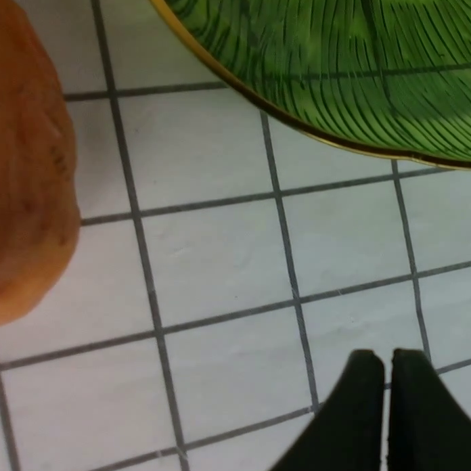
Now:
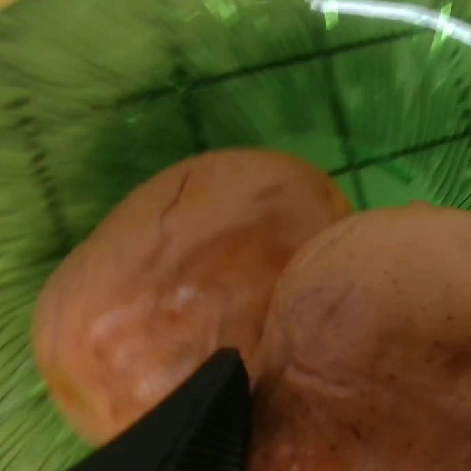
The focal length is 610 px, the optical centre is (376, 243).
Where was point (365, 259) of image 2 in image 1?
out of view
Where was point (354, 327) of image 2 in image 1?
out of view
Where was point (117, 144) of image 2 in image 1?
out of view
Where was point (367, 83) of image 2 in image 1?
out of view
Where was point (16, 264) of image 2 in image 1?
out of view
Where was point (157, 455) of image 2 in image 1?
on the gripper
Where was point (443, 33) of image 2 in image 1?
out of view
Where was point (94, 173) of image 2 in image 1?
out of view
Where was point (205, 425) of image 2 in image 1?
on the gripper
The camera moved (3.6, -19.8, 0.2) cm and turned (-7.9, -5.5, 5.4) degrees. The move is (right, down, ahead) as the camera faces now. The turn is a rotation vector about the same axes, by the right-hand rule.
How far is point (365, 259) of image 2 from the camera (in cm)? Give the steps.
Same point in image 1: out of view, so can't triangulate
Depth by eye ≈ 10.3 cm
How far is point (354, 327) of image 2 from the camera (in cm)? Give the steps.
Same point in image 1: out of view, so can't triangulate
Depth by eye ≈ 9.8 cm
